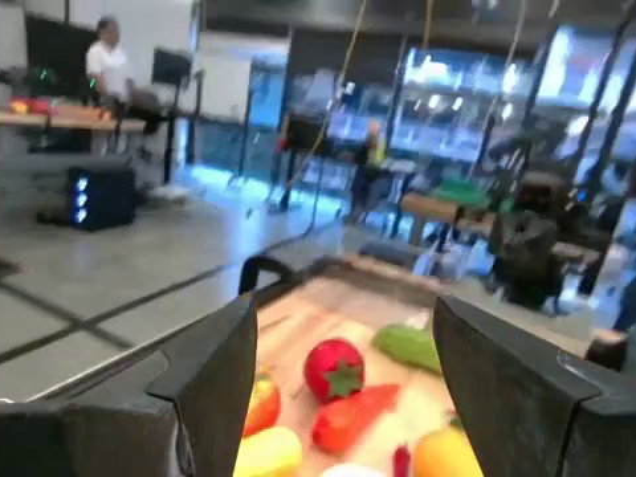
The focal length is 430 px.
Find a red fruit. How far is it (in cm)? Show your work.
Pixel: (333, 362)
Edges: (320, 342), (347, 396)
Span in pixels = sqrt((347 - 320)^2 + (396 - 342)^2) = 60 px
True span ≈ 6.1 cm
Distance from the camera = focal length * true span / span in pixels = 430 * 6.1 / 60 = 43.7 cm
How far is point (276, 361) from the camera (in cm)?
52.5
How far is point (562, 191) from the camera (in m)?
0.552
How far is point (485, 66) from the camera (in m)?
3.801
